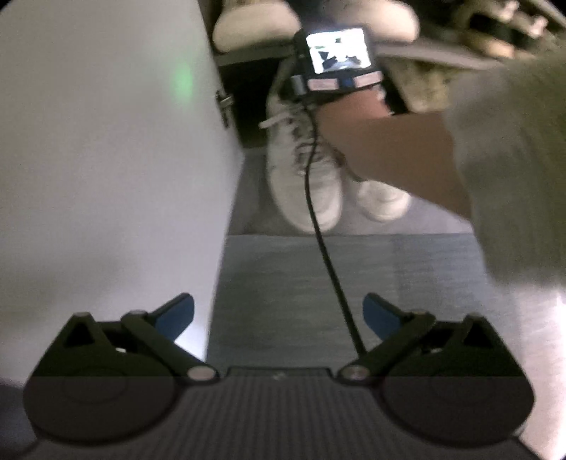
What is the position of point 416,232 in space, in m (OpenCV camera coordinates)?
(0.282, -0.011, 0.494)

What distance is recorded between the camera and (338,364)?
39.1 cm

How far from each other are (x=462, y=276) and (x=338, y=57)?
17.52 inches

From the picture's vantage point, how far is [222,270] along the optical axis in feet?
1.70

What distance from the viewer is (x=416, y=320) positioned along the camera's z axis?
87 millimetres

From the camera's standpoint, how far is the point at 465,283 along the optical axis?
1.357 ft

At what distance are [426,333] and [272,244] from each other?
0.46 m

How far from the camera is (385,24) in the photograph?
0.833ft

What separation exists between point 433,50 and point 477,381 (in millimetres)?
466

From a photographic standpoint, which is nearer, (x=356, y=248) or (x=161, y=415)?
(x=161, y=415)

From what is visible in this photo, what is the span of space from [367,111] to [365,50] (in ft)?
0.23

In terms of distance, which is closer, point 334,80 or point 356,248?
point 334,80

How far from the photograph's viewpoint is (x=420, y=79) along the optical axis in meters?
0.36

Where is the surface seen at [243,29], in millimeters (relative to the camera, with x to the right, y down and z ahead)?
(-48, -274, 265)

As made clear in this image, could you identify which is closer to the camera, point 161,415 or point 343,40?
point 161,415

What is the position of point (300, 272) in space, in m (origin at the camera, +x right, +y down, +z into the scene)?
(0.038, 0.065, 0.490)

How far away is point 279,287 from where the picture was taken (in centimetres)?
48.1

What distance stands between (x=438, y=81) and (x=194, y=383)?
1.766ft

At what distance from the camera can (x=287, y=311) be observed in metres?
0.46

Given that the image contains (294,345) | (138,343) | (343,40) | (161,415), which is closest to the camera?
(161,415)

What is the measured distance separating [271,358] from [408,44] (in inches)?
22.54

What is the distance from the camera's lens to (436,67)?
1.116 feet

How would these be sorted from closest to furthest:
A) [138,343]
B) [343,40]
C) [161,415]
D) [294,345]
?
[161,415] < [138,343] < [343,40] < [294,345]
